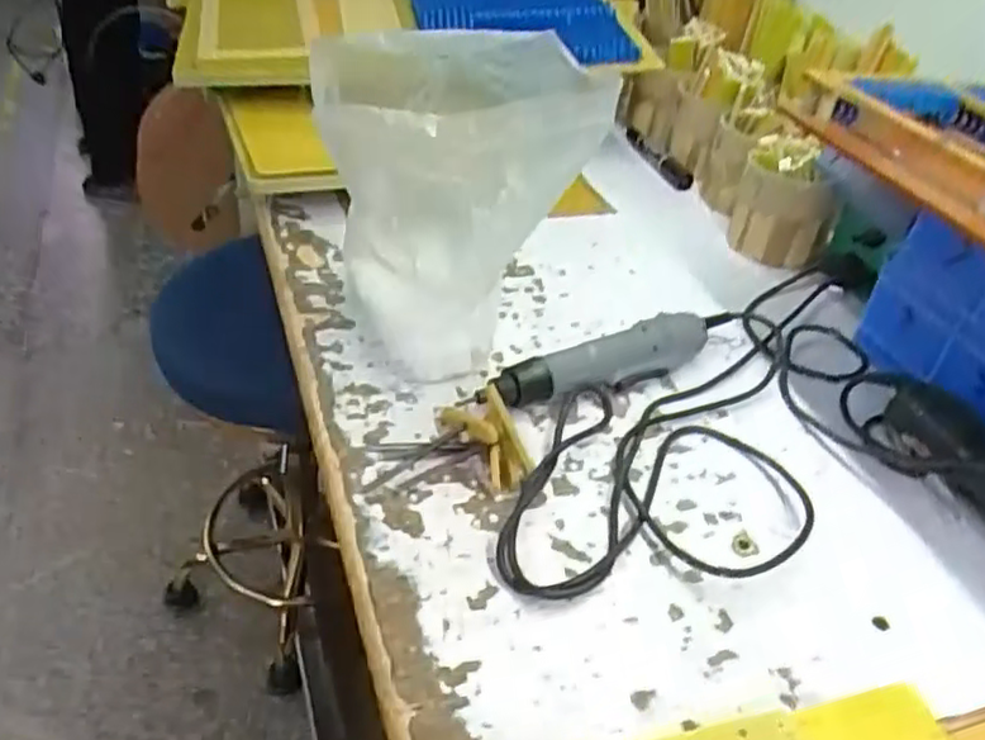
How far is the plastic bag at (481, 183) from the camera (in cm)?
60.7
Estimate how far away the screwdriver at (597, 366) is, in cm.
63.9
